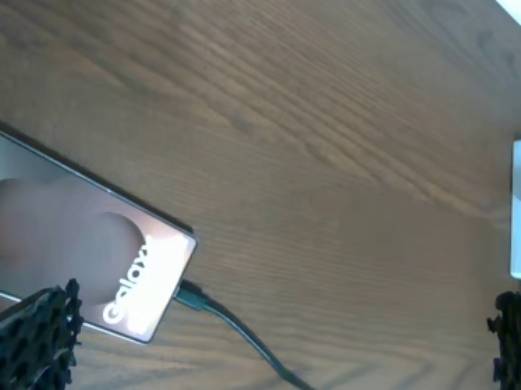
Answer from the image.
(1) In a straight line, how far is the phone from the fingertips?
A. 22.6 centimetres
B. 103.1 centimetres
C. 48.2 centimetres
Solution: A
